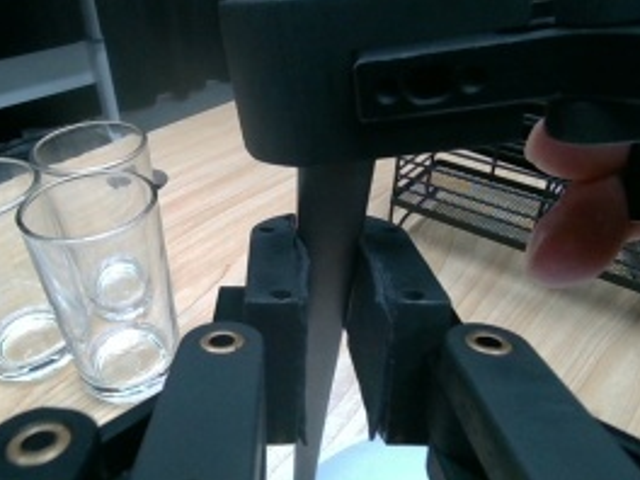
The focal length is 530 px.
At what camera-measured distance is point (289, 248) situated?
9.4 cm

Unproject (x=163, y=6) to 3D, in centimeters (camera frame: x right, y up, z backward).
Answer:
(-64.2, 95.9, -208.7)

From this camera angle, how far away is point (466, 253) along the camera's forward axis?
15.22 inches

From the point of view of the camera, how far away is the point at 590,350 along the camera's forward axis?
0.315m

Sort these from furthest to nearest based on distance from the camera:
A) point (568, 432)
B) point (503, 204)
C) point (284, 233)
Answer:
1. point (503, 204)
2. point (284, 233)
3. point (568, 432)

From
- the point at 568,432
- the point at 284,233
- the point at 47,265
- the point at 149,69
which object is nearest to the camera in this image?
the point at 568,432

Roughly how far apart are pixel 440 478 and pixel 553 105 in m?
0.052

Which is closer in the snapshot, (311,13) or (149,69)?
(311,13)

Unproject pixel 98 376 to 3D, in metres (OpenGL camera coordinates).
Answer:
(-0.113, -0.070, -0.259)

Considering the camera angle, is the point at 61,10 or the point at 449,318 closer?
the point at 449,318

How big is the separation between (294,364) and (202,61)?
2459 millimetres

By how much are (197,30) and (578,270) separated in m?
2.408

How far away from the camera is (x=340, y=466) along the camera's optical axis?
0.227m

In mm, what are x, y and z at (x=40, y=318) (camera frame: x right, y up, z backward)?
(-148, -42, -265)

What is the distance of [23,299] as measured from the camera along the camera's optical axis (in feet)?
0.825

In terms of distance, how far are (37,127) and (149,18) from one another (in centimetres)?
62.8

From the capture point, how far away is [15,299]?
24.9 centimetres

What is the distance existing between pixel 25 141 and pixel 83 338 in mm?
1998

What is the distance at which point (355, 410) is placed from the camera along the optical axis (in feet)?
0.905

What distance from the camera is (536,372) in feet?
0.218

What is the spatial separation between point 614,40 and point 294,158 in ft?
0.139

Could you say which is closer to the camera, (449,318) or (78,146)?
(449,318)

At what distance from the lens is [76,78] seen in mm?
1757
